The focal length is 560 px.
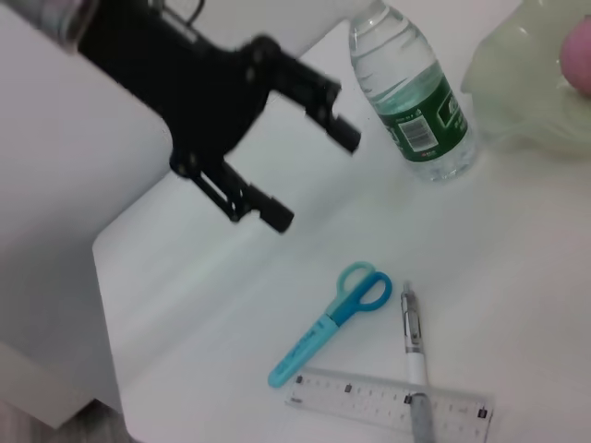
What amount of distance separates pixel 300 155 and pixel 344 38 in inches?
9.59

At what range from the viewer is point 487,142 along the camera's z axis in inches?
18.89

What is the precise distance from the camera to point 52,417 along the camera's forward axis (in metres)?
1.73

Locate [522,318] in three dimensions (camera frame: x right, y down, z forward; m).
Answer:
(0.138, 0.060, 0.352)

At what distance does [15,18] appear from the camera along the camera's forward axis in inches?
26.67

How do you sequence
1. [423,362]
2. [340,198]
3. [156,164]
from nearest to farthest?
1. [423,362]
2. [340,198]
3. [156,164]

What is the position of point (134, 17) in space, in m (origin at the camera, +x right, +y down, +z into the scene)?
(-0.093, -0.115, 0.315)

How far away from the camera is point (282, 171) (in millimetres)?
643

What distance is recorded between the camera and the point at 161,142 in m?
0.81

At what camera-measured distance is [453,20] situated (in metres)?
0.65

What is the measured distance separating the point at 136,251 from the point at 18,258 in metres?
0.20

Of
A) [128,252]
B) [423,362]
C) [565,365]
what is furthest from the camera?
[128,252]

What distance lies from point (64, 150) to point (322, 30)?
1.336 feet

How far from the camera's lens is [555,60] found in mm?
473

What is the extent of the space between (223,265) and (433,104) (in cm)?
27.3

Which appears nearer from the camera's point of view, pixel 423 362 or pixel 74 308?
pixel 423 362

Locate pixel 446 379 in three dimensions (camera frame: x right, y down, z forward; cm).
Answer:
(9.1, 9.9, 35.4)

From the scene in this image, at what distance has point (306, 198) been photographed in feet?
1.89

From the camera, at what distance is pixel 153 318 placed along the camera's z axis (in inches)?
23.17

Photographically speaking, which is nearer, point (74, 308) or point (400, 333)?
point (400, 333)

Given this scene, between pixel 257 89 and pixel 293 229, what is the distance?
237mm

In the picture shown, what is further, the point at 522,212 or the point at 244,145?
the point at 244,145

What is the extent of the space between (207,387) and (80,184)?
16.93 inches
